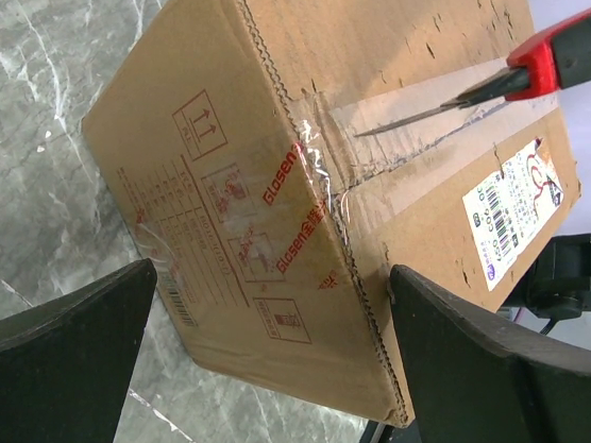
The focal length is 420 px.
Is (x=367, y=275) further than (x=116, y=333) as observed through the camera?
Yes

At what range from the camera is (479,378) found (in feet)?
0.258

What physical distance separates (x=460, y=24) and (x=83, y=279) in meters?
0.263

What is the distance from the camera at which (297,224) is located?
0.151m

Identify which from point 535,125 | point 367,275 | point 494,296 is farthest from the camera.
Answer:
point 535,125

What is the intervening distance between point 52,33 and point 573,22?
0.289 metres

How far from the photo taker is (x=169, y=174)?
0.201 metres

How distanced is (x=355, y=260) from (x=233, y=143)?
0.207ft

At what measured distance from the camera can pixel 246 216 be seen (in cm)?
17.0

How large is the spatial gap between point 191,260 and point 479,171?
0.512 feet

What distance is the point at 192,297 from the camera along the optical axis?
0.243 metres

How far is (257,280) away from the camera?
0.184m

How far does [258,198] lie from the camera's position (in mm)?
160

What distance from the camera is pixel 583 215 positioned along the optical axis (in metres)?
0.750

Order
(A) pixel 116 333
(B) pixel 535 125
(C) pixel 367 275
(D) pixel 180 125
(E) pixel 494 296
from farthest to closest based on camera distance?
1. (B) pixel 535 125
2. (E) pixel 494 296
3. (D) pixel 180 125
4. (C) pixel 367 275
5. (A) pixel 116 333

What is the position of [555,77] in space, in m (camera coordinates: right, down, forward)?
(0.064, -0.036, 0.103)

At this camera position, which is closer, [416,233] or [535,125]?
[416,233]

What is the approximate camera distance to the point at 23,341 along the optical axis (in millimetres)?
77

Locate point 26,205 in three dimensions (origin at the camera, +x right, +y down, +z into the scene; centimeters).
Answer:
(-16.1, -0.9, 24.3)

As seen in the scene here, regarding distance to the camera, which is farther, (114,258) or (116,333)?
(114,258)

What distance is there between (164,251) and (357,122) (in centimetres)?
14.7

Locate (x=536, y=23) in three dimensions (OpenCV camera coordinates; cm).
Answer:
(33.5, -27.5, 58.1)

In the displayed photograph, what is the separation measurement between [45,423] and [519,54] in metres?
0.139
